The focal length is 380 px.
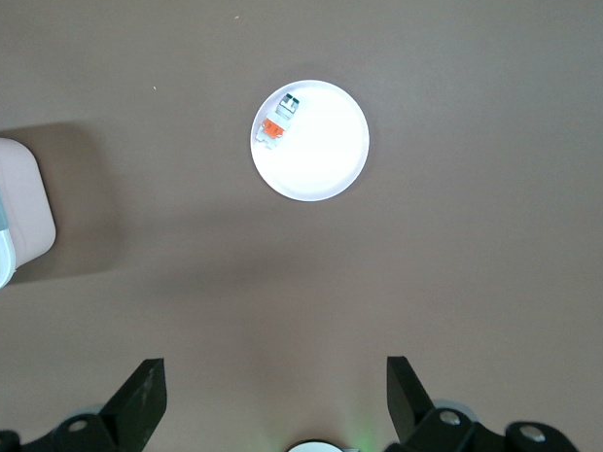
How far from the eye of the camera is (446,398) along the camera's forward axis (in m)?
0.690

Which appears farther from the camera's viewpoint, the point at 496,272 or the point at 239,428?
the point at 239,428

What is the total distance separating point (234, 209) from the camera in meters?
0.628

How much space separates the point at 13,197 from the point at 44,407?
1.451 ft

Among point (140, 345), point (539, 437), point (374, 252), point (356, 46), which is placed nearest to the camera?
point (539, 437)

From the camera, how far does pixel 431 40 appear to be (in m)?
0.566

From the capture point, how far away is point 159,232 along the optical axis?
64.0cm

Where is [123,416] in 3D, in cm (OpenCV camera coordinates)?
(-5.5, 5.9, 11.4)

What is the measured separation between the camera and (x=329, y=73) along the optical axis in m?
0.580

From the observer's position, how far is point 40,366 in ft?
2.297

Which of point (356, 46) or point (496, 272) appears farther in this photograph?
point (496, 272)

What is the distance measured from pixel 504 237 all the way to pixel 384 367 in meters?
0.308

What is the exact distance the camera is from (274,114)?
0.568 m

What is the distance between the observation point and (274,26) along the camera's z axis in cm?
56.8

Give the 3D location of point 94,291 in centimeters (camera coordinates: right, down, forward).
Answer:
(-36.9, 11.6, 66.5)

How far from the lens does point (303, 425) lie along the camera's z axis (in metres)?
0.710

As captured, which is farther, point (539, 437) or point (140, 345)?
point (140, 345)

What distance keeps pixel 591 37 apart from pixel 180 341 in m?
0.826

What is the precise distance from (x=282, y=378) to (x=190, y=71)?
55.1cm

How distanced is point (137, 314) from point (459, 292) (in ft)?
1.868

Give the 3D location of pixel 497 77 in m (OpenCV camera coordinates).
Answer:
(0.300, -0.228, 0.574)

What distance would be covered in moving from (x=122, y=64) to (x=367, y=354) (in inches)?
24.96

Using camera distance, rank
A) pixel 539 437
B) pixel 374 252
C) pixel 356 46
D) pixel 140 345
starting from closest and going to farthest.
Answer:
1. pixel 539 437
2. pixel 356 46
3. pixel 374 252
4. pixel 140 345
